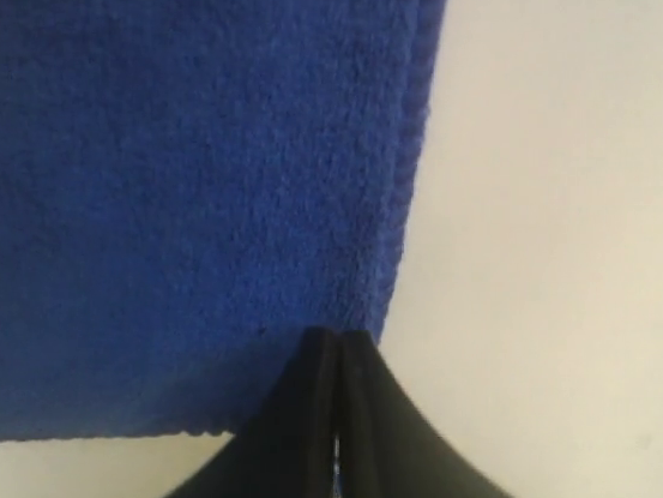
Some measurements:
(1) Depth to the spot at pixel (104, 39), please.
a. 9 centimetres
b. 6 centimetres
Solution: a
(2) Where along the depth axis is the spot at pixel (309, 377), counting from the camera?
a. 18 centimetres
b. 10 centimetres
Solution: b
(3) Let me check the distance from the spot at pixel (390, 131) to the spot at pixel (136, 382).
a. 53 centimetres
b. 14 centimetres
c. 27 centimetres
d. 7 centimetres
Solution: d
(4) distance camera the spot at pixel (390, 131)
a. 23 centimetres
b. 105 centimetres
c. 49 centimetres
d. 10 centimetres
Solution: d
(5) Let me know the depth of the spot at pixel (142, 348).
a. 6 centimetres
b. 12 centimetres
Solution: b
